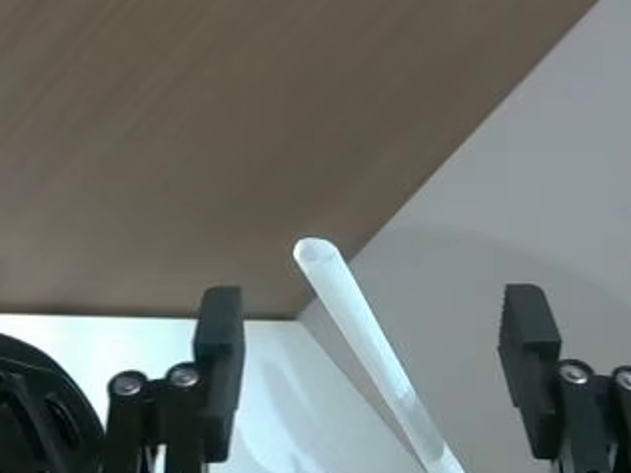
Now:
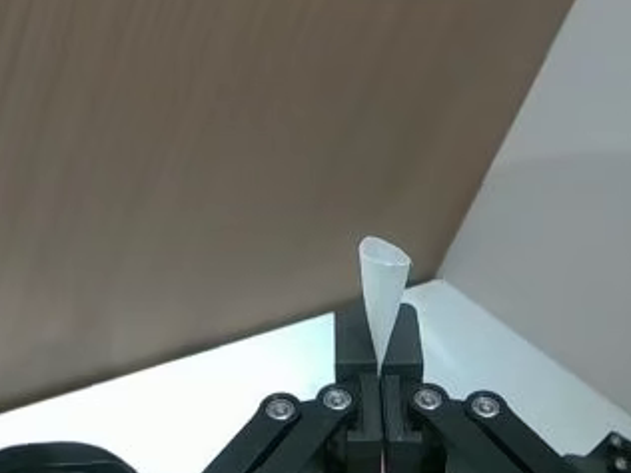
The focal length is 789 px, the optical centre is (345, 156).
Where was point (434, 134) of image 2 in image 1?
[358, 169]
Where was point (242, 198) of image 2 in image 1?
[181, 160]
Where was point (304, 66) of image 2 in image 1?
[294, 47]
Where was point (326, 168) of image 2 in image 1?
[262, 162]
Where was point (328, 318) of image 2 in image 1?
[196, 322]
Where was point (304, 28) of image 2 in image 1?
[311, 8]
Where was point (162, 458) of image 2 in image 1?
hidden
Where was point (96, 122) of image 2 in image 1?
[98, 13]
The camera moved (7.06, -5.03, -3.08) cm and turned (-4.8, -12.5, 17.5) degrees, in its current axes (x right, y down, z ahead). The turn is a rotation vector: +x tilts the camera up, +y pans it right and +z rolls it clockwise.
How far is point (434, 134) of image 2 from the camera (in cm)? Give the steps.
Same point in image 1: (358, 169)
Lens distortion: small
Corrected for the turn = (358, 169) rotated by (4.8, 12.5, -17.5) degrees = (524, 72)
Shift in x = 524 - 434 = 90 px
Pixels from centre = 524 - 345 = 179 px
Depth = (focal length * move right - pixels from centre * move ahead) / shift = (789 * 7.06 - 179 * (-3.08)) / 90 = (5570.34 - (-551.32)) / 90 = 6121.66 / 90 = 68.0 cm
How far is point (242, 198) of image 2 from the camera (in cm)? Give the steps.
Same point in image 1: (181, 160)
Lens distortion: small
Corrected for the turn = (181, 160) rotated by (4.8, 12.5, -17.5) degrees = (351, 118)
Shift in x = 351 - 242 = 109 px
Pixels from centre = 351 - 345 = 6 px
Depth = (focal length * move right - pixels from centre * move ahead) / shift = (789 * 7.06 - 6 * (-3.08)) / 109 = (5570.34 - (-18.48)) / 109 = 5588.82 / 109 = 51.3 cm
